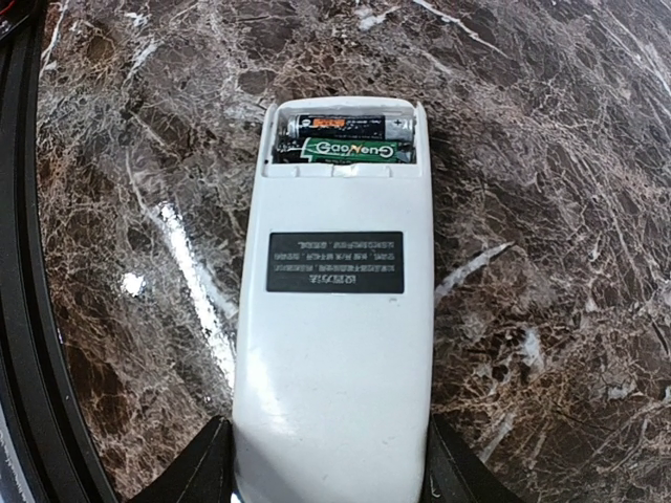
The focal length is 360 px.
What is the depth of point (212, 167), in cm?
13.7
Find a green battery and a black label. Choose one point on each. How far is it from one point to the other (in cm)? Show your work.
Green battery: at (331, 151), depth ≈ 10.8 cm
Black label: at (320, 262), depth ≈ 9.5 cm
Gap across the image ≈ 3.4 cm
Depth gap = 10.8 - 9.5 = 1.3 cm
Straight-line distance = √(gap across the image² + depth gap²) = √(3.4² + 1.3²) = 3.6 cm
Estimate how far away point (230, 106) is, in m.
0.145
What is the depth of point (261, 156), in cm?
10.8
